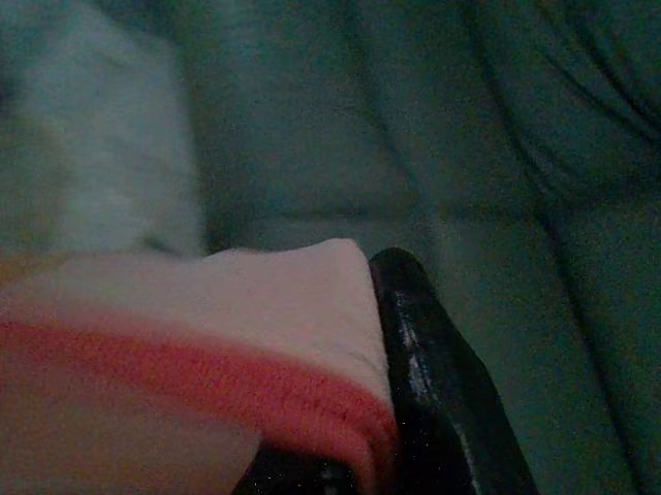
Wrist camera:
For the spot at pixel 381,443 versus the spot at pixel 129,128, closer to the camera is the spot at pixel 381,443.
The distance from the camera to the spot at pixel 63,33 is 81.9 cm.
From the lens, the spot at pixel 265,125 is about 44.1 cm away.
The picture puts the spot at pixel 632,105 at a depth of 60.3 cm.
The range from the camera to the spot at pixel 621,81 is 60.1 cm.
